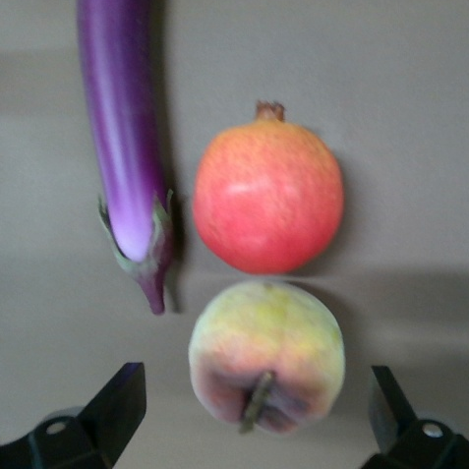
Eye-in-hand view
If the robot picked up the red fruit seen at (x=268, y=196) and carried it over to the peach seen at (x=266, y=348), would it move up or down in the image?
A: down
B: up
A: down

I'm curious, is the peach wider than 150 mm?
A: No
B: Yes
A: No

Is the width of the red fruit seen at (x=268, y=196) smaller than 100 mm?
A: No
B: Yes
B: Yes

